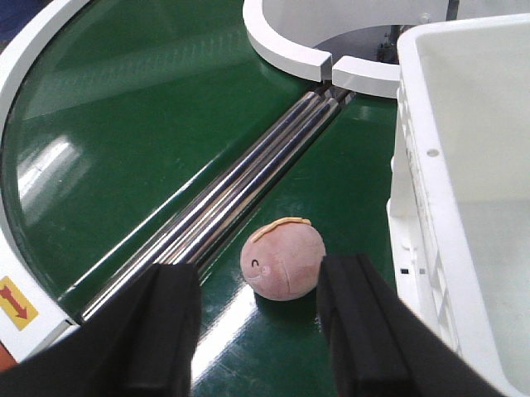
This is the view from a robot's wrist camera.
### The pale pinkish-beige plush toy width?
3.6 inches

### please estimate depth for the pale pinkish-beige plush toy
16.1 inches

